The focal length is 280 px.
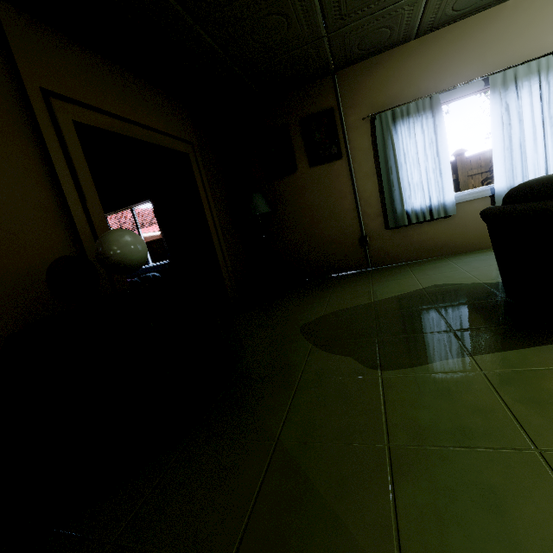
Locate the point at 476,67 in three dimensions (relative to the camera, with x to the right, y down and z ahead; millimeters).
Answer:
(2432, -2537, 3361)

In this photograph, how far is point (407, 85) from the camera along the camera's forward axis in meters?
3.60

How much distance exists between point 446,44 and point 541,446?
435 centimetres

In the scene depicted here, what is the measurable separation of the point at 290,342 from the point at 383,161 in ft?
9.71

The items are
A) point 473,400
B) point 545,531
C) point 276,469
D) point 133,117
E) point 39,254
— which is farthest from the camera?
point 133,117

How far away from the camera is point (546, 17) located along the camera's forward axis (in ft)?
10.1

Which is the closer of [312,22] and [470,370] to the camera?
[470,370]

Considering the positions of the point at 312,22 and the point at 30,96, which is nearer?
the point at 30,96

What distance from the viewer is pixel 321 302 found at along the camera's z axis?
3.22 m

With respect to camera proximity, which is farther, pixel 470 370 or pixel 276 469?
pixel 470 370

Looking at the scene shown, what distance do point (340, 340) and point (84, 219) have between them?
214 centimetres

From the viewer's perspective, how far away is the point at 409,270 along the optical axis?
145 inches

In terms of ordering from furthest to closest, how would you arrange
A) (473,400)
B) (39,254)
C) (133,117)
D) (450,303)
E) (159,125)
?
(159,125) > (133,117) > (450,303) > (39,254) > (473,400)

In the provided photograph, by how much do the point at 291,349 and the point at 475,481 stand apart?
4.64 ft

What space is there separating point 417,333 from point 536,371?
684 mm

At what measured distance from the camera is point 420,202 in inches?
151

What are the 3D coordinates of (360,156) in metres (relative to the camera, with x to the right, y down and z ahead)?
(1.21, -1.71, 3.96)

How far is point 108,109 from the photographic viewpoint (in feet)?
7.93

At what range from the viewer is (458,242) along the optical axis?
387 centimetres

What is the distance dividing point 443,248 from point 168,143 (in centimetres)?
385

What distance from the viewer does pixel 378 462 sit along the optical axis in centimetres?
109

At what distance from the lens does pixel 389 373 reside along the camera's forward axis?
1.62 meters

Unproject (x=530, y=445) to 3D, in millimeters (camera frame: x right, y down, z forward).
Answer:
(928, 616, 1009)
